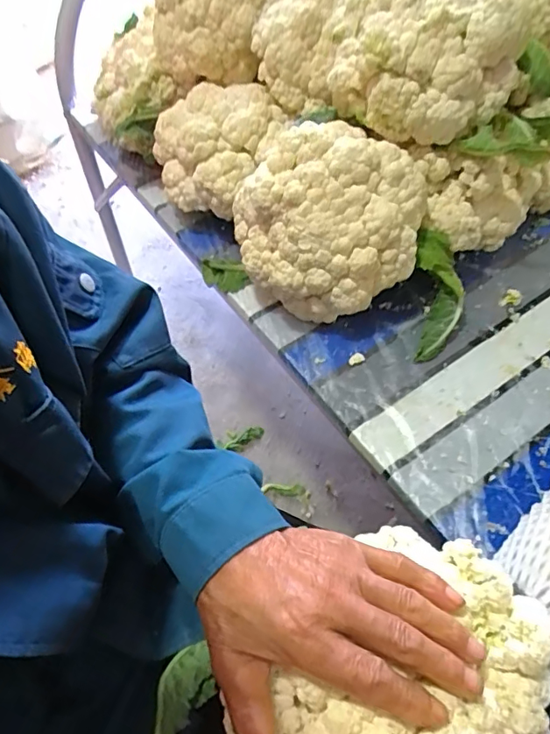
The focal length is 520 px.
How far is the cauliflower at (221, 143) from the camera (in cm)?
59.6
